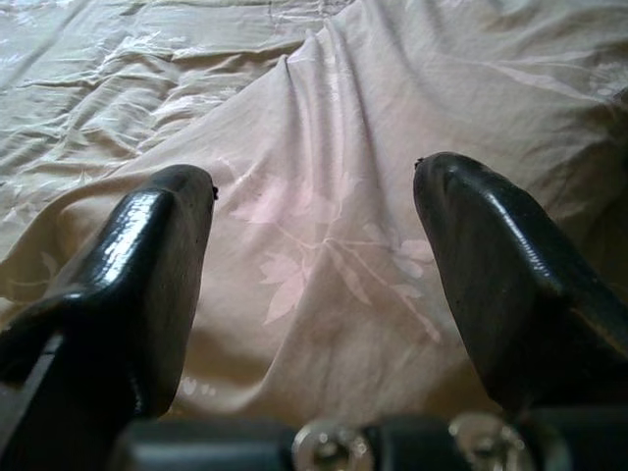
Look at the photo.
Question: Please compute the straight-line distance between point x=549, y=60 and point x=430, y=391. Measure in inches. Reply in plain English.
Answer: From point x=549, y=60 to point x=430, y=391 it is 12.6 inches.

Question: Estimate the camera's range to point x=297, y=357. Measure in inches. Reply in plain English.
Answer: The camera sees point x=297, y=357 at a depth of 7.9 inches.

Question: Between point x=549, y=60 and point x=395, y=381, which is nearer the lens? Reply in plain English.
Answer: Of point x=395, y=381 and point x=549, y=60, the shallower in depth is point x=395, y=381.

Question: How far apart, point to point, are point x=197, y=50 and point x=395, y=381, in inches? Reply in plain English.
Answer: The distance separating point x=197, y=50 and point x=395, y=381 is roughly 26.0 inches.

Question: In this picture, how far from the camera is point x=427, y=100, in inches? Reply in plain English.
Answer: Point x=427, y=100 lies at roughly 13.3 inches from the camera.

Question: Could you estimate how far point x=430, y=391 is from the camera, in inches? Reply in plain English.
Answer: In this image, the depth of point x=430, y=391 is roughly 7.5 inches.

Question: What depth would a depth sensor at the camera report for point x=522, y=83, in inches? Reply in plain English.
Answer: The camera is separated from point x=522, y=83 by 13.1 inches.

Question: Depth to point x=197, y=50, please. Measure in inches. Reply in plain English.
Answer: The distance between the camera and point x=197, y=50 comes out to 26.4 inches.

